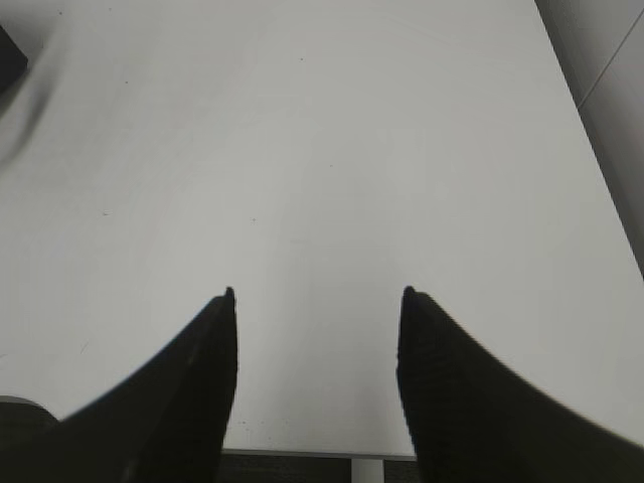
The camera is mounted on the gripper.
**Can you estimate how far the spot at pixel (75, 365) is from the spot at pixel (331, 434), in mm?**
Looks like 171 mm.

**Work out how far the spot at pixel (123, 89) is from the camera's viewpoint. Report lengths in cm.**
Close to 47.1 cm.

